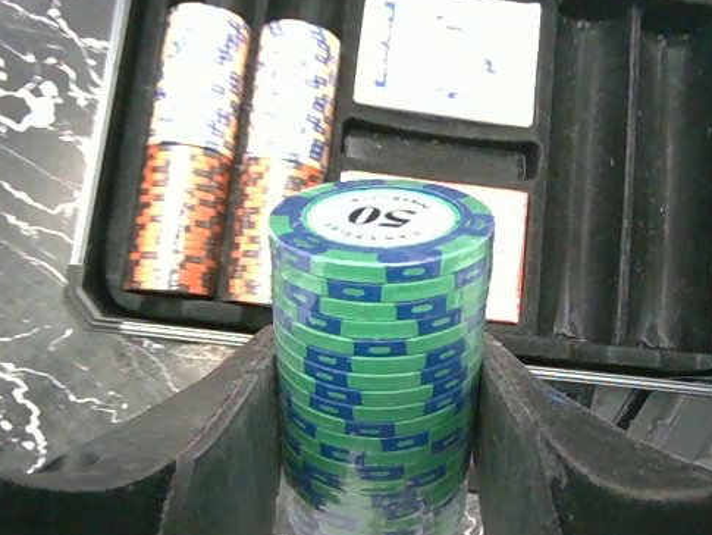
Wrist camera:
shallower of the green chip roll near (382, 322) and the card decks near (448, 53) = green chip roll
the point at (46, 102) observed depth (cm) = 33.7
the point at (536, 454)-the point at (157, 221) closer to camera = point at (536, 454)
